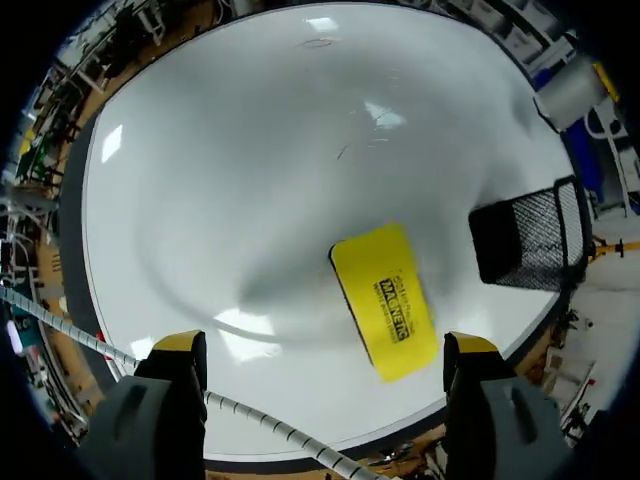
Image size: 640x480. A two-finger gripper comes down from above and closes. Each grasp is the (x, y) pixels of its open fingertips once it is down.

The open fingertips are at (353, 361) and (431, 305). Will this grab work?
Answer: Yes

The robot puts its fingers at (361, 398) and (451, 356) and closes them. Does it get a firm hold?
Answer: No

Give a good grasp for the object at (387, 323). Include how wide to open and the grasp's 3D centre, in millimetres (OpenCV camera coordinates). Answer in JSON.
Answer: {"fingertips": [[338, 324], [423, 284]], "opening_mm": 71, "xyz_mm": [43, 44, 146]}

